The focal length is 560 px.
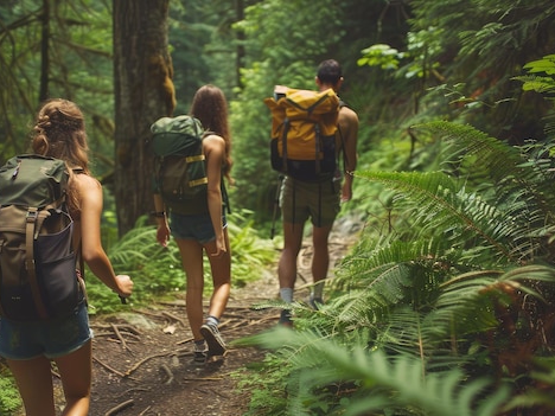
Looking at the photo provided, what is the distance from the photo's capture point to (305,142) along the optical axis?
5.25 metres

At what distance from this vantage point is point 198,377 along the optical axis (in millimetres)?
4774

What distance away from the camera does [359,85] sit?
12.8 metres

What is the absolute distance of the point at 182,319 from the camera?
6.33 meters

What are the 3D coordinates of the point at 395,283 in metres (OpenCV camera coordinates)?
(0.69, 0.45, 3.37)

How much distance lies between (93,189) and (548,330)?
245cm

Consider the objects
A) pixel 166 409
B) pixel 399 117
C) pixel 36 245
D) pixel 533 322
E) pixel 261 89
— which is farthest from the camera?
pixel 261 89

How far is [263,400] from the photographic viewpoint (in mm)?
3773

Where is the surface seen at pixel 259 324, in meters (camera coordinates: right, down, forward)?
(-0.20, 1.26, 6.11)

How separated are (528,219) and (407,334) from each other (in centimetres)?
115

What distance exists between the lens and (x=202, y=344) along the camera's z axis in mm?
5086

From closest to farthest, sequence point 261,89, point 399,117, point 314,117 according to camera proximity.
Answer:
1. point 314,117
2. point 399,117
3. point 261,89

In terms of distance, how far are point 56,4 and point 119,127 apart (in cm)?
285

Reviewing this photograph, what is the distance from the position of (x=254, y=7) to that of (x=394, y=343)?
11.9 m

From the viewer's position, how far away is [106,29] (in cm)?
1228

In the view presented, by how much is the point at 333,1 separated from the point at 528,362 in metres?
11.0

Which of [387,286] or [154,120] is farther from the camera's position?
[154,120]

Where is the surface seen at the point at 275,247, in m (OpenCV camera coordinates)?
(-0.03, 0.69, 10.03)

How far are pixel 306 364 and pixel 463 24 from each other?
434 centimetres

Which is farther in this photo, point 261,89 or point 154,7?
point 261,89

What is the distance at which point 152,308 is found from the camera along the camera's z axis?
6554mm

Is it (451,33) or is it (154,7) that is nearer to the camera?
(451,33)

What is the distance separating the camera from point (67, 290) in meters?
2.69
